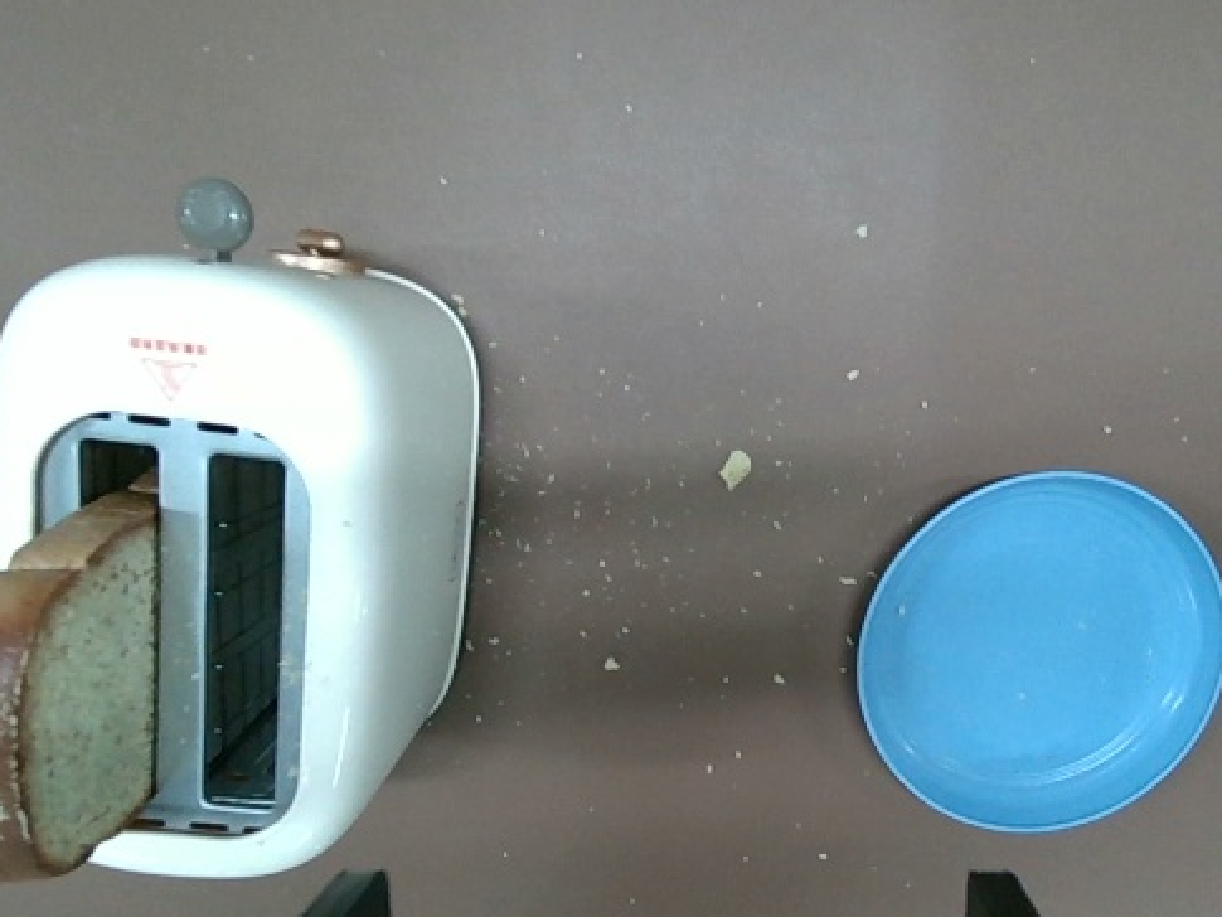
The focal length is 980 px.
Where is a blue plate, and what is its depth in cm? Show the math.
Location: (1044, 646)
Edge pixels: (908, 786), (1177, 517)
Apparent span = sqrt((1177 - 908)^2 + (786 - 517)^2) = 380 px
True span: about 19.9 cm
Depth = focal length * true span / apparent span = 980 * 19.9 / 380 = 51.3 cm
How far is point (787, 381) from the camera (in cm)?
49.3
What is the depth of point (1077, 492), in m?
0.50
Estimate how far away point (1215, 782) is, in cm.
56.1
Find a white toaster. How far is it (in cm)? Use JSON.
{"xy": [308, 464], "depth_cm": 32.3}
